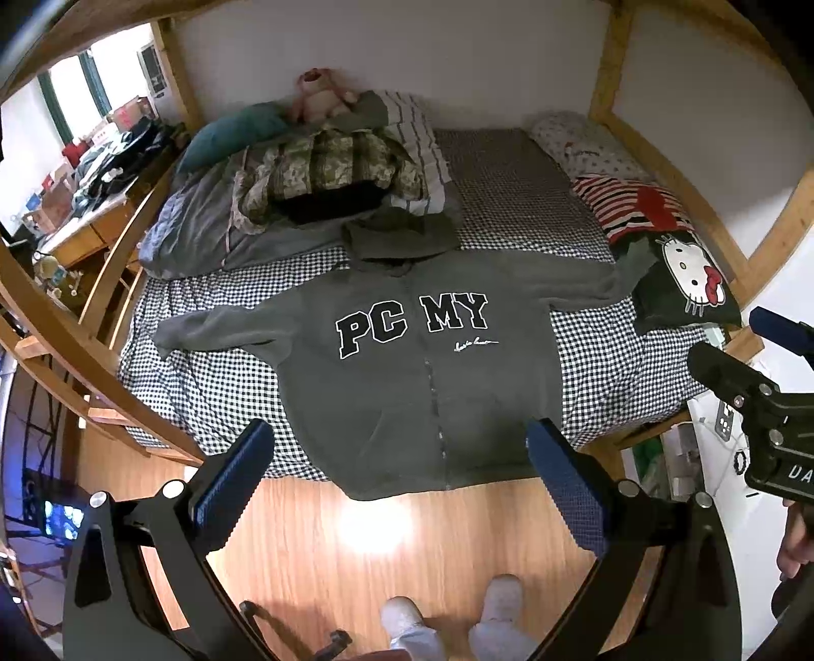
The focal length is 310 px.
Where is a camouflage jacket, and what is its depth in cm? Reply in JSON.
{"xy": [329, 159], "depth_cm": 71.7}
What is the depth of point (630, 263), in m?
0.702
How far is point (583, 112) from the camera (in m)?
1.105
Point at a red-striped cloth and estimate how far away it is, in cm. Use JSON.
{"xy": [623, 205], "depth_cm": 79.4}
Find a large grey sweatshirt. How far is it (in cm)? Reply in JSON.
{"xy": [413, 372], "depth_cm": 66.0}
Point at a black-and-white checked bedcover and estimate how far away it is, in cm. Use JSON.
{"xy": [620, 377], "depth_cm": 63.6}
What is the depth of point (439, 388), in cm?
64.8
